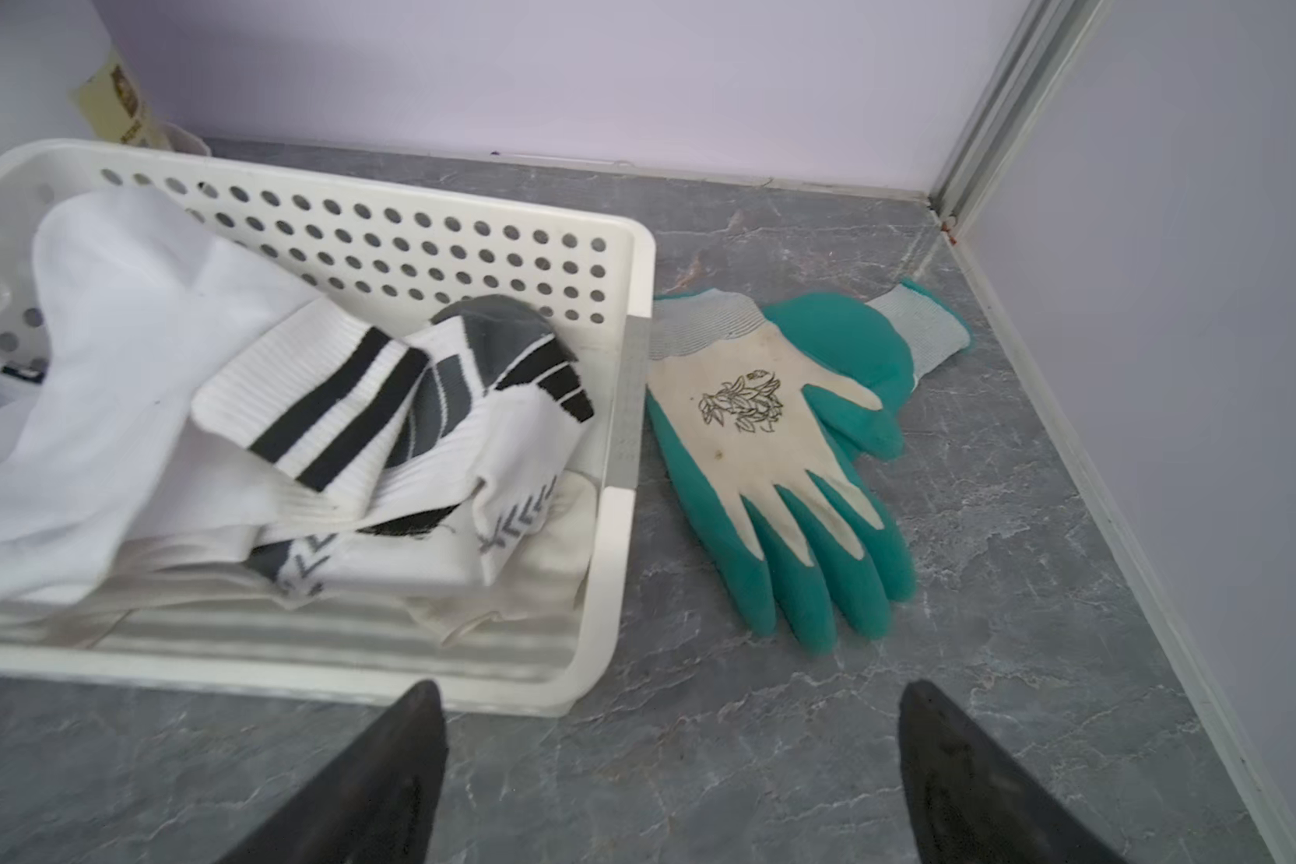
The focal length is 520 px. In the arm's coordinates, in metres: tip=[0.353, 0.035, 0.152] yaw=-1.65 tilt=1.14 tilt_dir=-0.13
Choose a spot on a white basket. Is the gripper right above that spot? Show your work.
White basket: at (391, 247)
Where the gripper would land: (633, 792)
Error right in the picture ≈ -0.142 m
Error up in the picture ≈ 0.217 m
Picture right, in the arm's axes = (cos(yaw), sin(yaw)) = (cos(-1.65), sin(-1.65)) = (-0.079, -0.997)
Picture up, in the arm's axes = (-sin(yaw), cos(yaw)) = (0.997, -0.079)
Move = error right × picture right + error up × picture up = -0.142 × (-0.079, -0.997) + 0.217 × (0.997, -0.079) = (0.228, 0.124) m
Goal = tip + move = (0.353, 0.035) + (0.228, 0.124) = (0.581, 0.159) m
Distance to move = √(0.228² + 0.124²) = 0.260 m
Lined up (within 0.02 m)? 0.260 ≥ 0.02, so no
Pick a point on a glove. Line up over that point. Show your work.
Glove: at (801, 539)
Where the gripper would land: (633, 792)
Error right in the picture ≈ 0.071 m
Error up in the picture ≈ 0.089 m
Picture right, in the arm's axes = (cos(yaw), sin(yaw)) = (cos(-1.65), sin(-1.65)) = (-0.079, -0.997)
Picture up, in the arm's axes = (-sin(yaw), cos(yaw)) = (0.997, -0.079)
Move = error right × picture right + error up × picture up = 0.071 × (-0.079, -0.997) + 0.089 × (0.997, -0.079) = (0.083, -0.078) m
Goal = tip + move = (0.353, 0.035) + (0.083, -0.078) = (0.436, -0.043) m
Distance to move = √(0.083² + (-0.078)²) = 0.114 m
Lined up to begin with (within 0.02 m)? 0.114 ≥ 0.02, so no
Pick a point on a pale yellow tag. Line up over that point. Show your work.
Pale yellow tag: at (111, 104)
Where the gripper would land: (633, 792)
Error right in the picture ≈ -0.291 m
Error up in the picture ≈ 0.268 m
Picture right, in the arm's axes = (cos(yaw), sin(yaw)) = (cos(-1.65), sin(-1.65)) = (-0.079, -0.997)
Picture up, in the arm's axes = (-sin(yaw), cos(yaw)) = (0.997, -0.079)
Move = error right × picture right + error up × picture up = -0.291 × (-0.079, -0.997) + 0.268 × (0.997, -0.079) = (0.290, 0.269) m
Goal = tip + move = (0.353, 0.035) + (0.290, 0.269) = (0.643, 0.304) m
Distance to move = √(0.290² + 0.269²) = 0.396 m
Lined up to begin with (within 0.02 m)? 0.396 ≥ 0.02, so no
